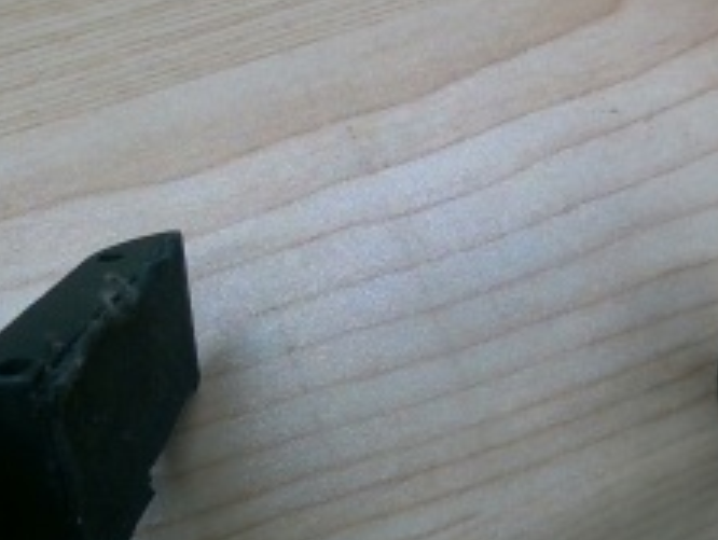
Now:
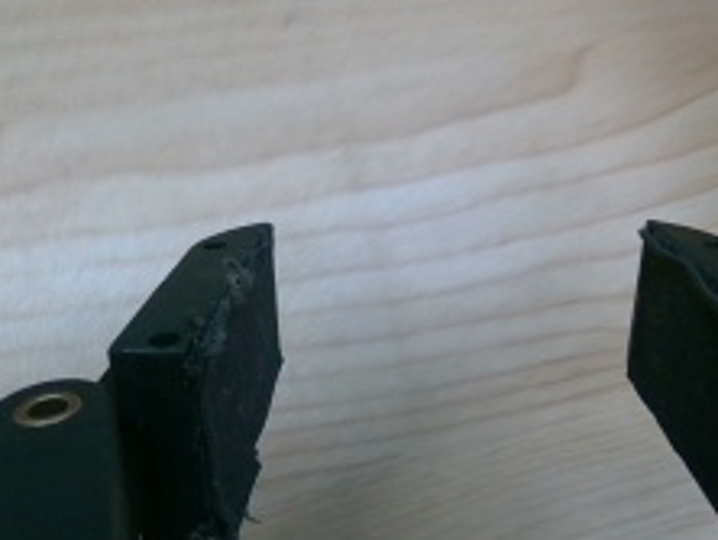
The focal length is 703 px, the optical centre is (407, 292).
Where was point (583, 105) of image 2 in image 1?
[639, 23]
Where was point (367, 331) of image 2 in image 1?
[408, 351]
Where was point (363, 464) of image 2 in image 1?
[430, 532]
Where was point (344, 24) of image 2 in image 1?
out of view
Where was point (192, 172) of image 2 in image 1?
[160, 185]
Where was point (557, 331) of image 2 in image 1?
[661, 313]
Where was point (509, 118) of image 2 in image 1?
[548, 54]
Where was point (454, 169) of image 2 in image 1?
[489, 128]
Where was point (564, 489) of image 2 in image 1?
[711, 529]
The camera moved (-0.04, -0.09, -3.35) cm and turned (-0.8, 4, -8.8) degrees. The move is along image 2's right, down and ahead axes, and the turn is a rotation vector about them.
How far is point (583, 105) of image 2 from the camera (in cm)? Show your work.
Match in image 1: (639, 23)
Lens distortion: small
Without the rotation = (639, 23) rotated by (0.8, -4, 8.8) degrees = (625, 52)
Disparity in y = 52 - 105 = -53 px
Pixels from centre = 52 - 292 = -240 px
Depth = (focal length · move down - pixels from centre · move ahead) / disparity = (703 · (-0.09) - (-240) · (-3.35)) / (-53) = (-63.27 - 804) / (-53) = -867.27 / (-53) = 16.4 cm
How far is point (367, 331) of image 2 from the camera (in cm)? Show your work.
Match in image 1: (408, 351)
Lens distortion: small
Without the rotation = (408, 351) rotated by (0.8, -4, 8.8) degrees = (351, 337)
Disparity in x = 351 - 367 = -16 px
Pixels from centre = 351 - 407 = -56 px
Depth = (focal length · move right - pixels from centre · move ahead) / disparity = (703 · (-0.04) - (-56) · (-3.35)) / (-16) = (-28.12 - 187.6) / (-16) = -215.72 / (-16) = 13.5 cm
